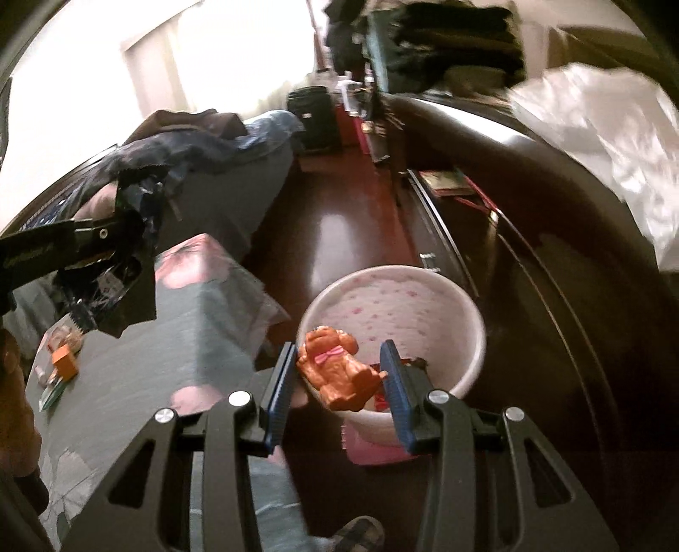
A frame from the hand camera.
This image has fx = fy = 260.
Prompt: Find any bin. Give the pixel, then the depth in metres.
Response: 475,340, 0.253 meters

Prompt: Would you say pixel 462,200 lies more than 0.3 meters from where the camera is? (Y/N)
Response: Y.

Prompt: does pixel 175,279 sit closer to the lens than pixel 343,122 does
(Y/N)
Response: Y.

